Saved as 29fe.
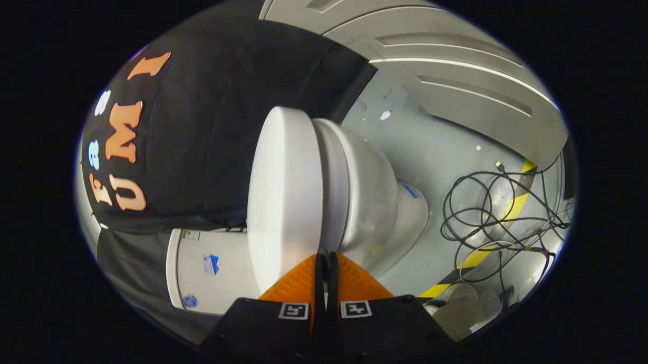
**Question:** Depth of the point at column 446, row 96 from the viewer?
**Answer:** 23.7 centimetres

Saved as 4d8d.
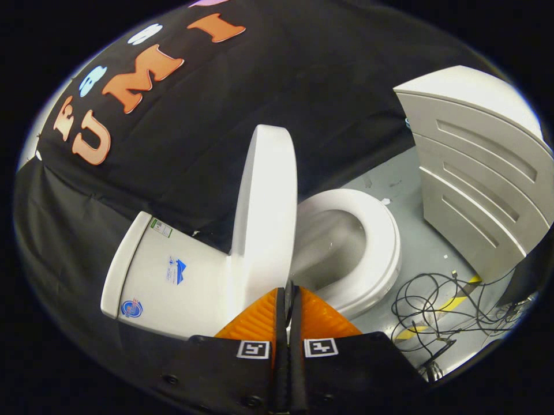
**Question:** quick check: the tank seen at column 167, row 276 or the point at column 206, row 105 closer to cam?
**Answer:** the tank seen at column 167, row 276

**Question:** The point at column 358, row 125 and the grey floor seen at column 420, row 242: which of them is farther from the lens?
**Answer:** the point at column 358, row 125

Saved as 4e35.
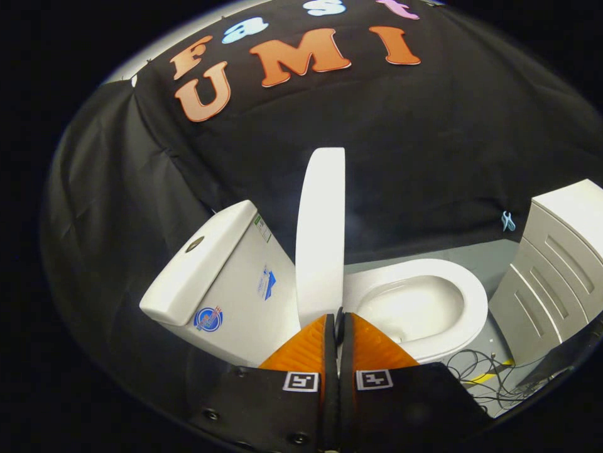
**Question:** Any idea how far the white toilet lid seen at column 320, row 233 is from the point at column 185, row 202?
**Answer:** 101.8 centimetres

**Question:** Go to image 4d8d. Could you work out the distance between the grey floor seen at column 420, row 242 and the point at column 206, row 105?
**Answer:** 111.3 centimetres

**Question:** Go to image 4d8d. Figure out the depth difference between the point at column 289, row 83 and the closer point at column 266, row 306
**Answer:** 53.8 centimetres

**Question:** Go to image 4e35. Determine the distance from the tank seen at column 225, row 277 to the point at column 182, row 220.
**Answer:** 77.5 centimetres

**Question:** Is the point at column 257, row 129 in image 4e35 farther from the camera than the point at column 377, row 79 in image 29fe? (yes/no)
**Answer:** yes

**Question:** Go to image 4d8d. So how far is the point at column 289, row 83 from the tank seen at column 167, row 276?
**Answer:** 90.7 centimetres

